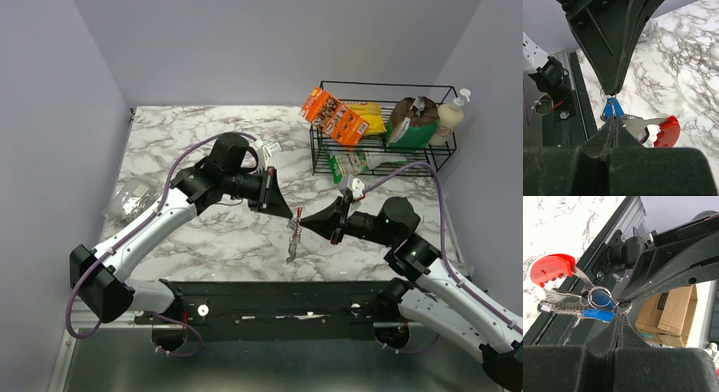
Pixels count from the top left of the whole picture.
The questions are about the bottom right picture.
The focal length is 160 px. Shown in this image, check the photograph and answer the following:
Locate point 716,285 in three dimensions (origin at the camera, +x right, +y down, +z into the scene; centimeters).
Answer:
(146.2, -13.6, 239.0)

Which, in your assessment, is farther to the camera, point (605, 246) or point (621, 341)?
point (605, 246)

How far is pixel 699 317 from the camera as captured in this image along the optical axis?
209.3 centimetres

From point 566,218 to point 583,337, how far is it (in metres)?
0.322

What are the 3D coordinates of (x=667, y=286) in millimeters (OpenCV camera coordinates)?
(50, -8, 168)

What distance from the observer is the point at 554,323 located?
1.296ft

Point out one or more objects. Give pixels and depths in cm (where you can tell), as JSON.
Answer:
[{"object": "small wire ring", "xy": [593, 296]}, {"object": "cardboard box", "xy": [671, 306], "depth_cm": 62.7}]

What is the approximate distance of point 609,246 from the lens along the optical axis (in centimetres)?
52.3

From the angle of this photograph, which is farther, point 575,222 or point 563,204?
point 575,222

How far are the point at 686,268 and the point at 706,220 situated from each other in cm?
4.9

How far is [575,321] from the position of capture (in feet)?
1.456

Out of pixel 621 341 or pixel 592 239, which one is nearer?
pixel 621 341

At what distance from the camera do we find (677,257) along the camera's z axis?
158mm

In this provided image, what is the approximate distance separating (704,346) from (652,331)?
1.759 meters

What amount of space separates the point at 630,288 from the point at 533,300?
0.266 meters

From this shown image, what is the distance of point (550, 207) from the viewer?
364 millimetres

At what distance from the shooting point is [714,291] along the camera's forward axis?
235.0cm

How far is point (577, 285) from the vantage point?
0.443m
